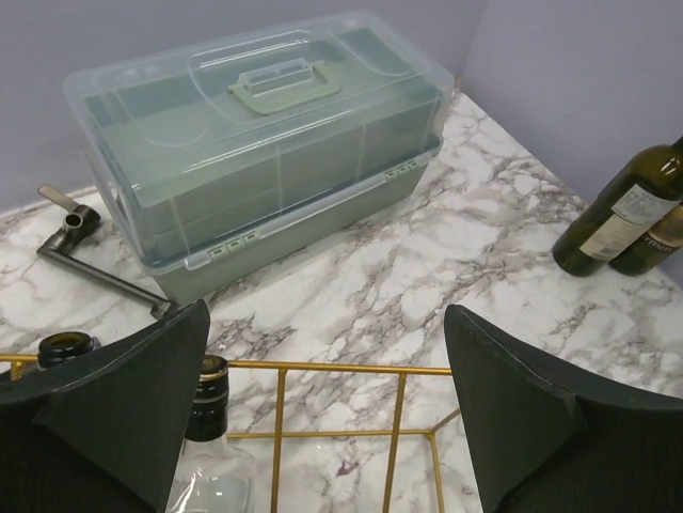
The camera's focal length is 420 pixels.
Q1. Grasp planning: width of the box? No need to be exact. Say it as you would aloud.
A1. two hundred sixty-seven millimetres

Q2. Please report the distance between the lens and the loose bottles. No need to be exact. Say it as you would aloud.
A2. five hundred thirty-one millimetres

